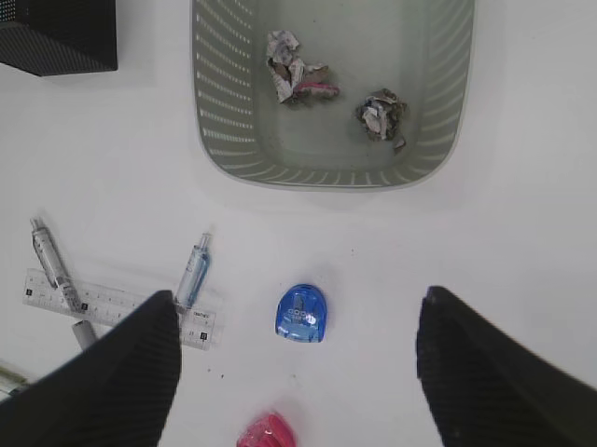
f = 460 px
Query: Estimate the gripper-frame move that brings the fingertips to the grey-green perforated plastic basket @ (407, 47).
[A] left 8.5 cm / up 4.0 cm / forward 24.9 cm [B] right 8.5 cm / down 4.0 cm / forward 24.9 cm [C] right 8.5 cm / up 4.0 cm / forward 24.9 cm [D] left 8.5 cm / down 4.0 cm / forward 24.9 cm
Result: C
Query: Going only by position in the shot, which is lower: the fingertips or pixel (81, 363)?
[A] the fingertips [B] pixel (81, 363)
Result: B
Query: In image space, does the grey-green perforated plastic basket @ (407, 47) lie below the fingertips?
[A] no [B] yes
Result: A
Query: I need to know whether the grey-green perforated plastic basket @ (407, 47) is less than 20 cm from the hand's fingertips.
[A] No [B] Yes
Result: A
